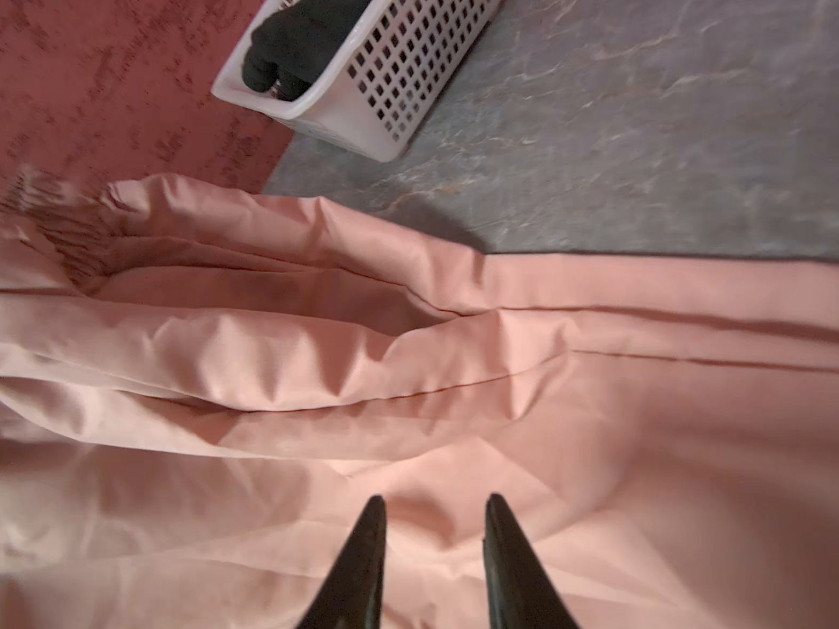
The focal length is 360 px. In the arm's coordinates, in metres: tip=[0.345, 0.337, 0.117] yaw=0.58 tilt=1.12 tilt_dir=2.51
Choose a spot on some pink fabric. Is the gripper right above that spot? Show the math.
Pink fabric: at (477, 362)
Spot straight below the gripper: (550, 526)
Error right in the image ~ -0.019 m
Error up in the image ~ 0.071 m
Image right, in the arm's axes = (cos(yaw), sin(yaw)) = (cos(0.58), sin(0.58)) = (0.836, 0.548)
Image up, in the arm's axes = (-sin(yaw), cos(yaw)) = (-0.548, 0.836)
Move = error right * image right + error up * image up = -0.019 * (0.836, 0.548) + 0.071 * (-0.548, 0.836) = (-0.055, 0.049) m
Goal = tip + move = (0.345, 0.337) + (-0.055, 0.049) = (0.290, 0.386) m
Distance to move = sqrt((-0.055)**2 + 0.049**2) = 0.074 m
Lined up (within 0.02 m)? 0.074 >= 0.02, so no
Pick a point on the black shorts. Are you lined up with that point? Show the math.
Black shorts: at (299, 39)
Spot straight below the gripper: (550, 526)
Error right in the image ~ -0.123 m
Error up in the image ~ 0.357 m
Image right, in the arm's axes = (cos(yaw), sin(yaw)) = (cos(0.58), sin(0.58)) = (0.836, 0.548)
Image up, in the arm's axes = (-sin(yaw), cos(yaw)) = (-0.548, 0.836)
Move = error right * image right + error up * image up = -0.123 * (0.836, 0.548) + 0.357 * (-0.548, 0.836) = (-0.298, 0.231) m
Goal = tip + move = (0.345, 0.337) + (-0.298, 0.231) = (0.047, 0.568) m
Distance to move = sqrt((-0.298)**2 + 0.231**2) = 0.377 m
Lined up (within 0.02 m)? 0.377 >= 0.02, so no
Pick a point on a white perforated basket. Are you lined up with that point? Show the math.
White perforated basket: at (394, 73)
Spot straight below the gripper: (550, 526)
Error right in the image ~ -0.052 m
Error up in the image ~ 0.306 m
Image right, in the arm's axes = (cos(yaw), sin(yaw)) = (cos(0.58), sin(0.58)) = (0.836, 0.548)
Image up, in the arm's axes = (-sin(yaw), cos(yaw)) = (-0.548, 0.836)
Move = error right * image right + error up * image up = -0.052 * (0.836, 0.548) + 0.306 * (-0.548, 0.836) = (-0.211, 0.227) m
Goal = tip + move = (0.345, 0.337) + (-0.211, 0.227) = (0.134, 0.564) m
Distance to move = sqrt((-0.211)**2 + 0.227**2) = 0.310 m
Lined up (within 0.02 m)? 0.310 >= 0.02, so no
